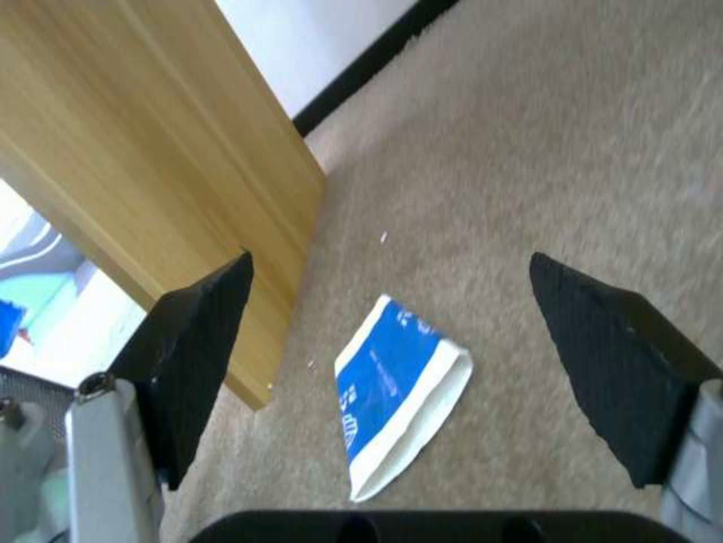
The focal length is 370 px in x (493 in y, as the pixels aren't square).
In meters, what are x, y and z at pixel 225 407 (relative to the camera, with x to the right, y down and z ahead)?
(-0.199, 0.147, 0.529)

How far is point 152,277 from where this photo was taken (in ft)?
1.257

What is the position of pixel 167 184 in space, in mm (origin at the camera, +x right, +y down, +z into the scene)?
(-230, -77, 429)

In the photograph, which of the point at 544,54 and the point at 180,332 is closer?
the point at 180,332

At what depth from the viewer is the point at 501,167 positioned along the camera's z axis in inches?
16.35

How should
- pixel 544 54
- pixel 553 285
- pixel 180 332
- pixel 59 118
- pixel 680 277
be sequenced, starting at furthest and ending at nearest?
pixel 544 54
pixel 59 118
pixel 680 277
pixel 553 285
pixel 180 332

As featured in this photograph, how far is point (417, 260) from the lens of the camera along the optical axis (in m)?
0.427

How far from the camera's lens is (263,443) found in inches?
17.30

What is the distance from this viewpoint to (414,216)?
18.68 inches

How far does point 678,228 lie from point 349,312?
12.60 inches

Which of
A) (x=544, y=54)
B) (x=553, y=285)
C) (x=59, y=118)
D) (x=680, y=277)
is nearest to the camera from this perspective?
(x=553, y=285)

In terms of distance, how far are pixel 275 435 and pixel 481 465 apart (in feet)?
0.837

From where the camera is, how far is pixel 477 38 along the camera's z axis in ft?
2.022

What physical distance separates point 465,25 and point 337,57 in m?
0.331

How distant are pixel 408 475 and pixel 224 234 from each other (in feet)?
1.076

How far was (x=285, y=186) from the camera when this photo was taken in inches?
24.95

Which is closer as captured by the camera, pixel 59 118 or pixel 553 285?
pixel 553 285

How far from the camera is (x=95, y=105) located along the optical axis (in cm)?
38.0

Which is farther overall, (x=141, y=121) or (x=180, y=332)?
(x=141, y=121)

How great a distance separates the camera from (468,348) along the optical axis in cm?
32.5

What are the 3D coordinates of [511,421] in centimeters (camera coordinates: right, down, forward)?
(11.0, 8.3, 27.2)

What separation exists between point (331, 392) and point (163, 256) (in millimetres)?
216

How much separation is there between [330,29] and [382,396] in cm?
73.5
